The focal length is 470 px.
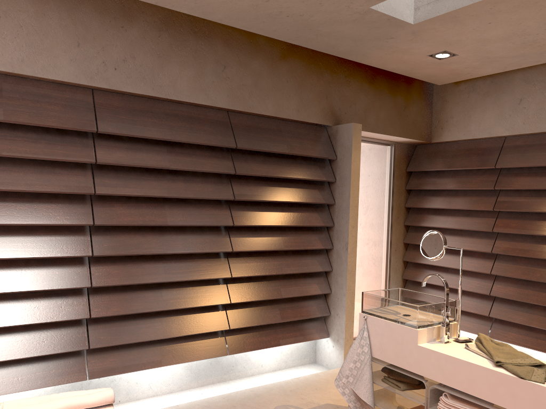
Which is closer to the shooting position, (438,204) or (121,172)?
(121,172)

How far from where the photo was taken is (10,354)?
104 inches

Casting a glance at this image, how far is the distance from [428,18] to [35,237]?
107 inches

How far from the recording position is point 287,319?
12.3 feet

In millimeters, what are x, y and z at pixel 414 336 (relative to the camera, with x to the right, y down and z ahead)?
(744, 694, 2486)

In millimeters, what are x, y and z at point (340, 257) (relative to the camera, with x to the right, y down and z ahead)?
(565, 441, 3931)

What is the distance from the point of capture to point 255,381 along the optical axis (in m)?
3.66

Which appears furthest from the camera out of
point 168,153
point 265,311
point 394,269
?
point 394,269

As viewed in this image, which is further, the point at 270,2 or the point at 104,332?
the point at 104,332

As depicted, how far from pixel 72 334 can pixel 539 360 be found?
2553 millimetres

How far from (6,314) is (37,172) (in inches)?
32.1

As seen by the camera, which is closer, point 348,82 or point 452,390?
point 452,390

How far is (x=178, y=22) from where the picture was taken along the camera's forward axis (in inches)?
127

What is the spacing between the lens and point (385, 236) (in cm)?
489

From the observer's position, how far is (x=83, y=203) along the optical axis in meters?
2.91

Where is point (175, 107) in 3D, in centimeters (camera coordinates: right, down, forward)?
(-68, -68, 330)

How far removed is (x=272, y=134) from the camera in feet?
12.2

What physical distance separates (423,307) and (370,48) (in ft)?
6.53

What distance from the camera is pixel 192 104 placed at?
3.36 meters

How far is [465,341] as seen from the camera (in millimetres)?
2538

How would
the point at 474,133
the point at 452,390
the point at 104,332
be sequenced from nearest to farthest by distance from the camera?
the point at 452,390 → the point at 104,332 → the point at 474,133

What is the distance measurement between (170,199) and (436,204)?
108 inches

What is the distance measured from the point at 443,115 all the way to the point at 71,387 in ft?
13.2
